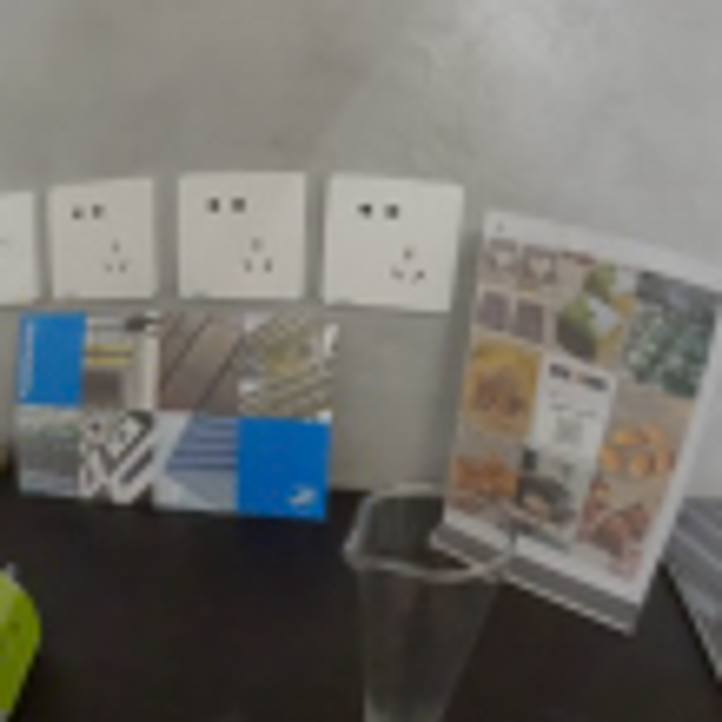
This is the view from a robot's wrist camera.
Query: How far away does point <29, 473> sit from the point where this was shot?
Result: 39.4 centimeters
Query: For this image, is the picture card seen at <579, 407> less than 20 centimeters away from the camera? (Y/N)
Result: N
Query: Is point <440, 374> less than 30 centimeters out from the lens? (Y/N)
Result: N
